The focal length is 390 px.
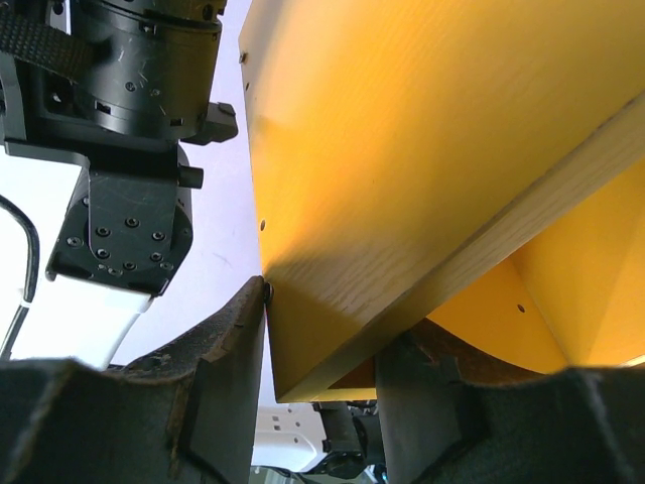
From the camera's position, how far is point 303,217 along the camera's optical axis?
12.4 cm

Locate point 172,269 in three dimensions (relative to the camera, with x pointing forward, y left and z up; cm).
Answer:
(20.8, 8.1, -1.5)

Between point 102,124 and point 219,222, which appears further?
point 219,222

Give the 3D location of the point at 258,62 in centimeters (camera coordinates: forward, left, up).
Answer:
(20.0, 3.4, 9.2)

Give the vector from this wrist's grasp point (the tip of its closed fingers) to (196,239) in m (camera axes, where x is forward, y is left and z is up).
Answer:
(0.541, 0.226, 0.021)

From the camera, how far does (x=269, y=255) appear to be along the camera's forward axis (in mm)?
141

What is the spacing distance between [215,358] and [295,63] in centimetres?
12.3

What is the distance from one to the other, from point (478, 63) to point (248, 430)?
0.101m

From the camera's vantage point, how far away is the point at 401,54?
93 millimetres

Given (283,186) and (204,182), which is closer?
(283,186)

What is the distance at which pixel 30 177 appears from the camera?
1.764 ft

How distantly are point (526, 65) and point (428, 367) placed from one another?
0.179 feet

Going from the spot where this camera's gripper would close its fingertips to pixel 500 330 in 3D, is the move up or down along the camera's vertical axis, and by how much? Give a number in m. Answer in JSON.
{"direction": "down", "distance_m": 0.025}

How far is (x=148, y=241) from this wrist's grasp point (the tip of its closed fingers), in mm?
93

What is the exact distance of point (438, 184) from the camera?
7.5 centimetres

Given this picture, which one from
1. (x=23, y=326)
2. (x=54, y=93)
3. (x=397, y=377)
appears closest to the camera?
(x=397, y=377)

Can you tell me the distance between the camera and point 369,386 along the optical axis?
0.119m

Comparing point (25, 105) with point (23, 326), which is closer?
point (25, 105)

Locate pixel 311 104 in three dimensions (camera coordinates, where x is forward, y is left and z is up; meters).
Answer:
(0.134, 0.005, 0.047)

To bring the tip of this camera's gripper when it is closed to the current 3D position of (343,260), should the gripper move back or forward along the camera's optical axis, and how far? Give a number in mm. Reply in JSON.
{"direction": "back", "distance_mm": 50}

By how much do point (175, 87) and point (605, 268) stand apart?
0.699 ft

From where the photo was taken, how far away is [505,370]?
0.225 ft

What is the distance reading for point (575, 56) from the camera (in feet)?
0.180

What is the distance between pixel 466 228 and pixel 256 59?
17.6 cm

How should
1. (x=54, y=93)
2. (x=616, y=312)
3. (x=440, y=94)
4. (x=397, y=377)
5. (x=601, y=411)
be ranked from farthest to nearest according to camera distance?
(x=616, y=312) → (x=54, y=93) → (x=397, y=377) → (x=440, y=94) → (x=601, y=411)

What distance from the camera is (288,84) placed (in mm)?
157

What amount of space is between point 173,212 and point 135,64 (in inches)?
2.49
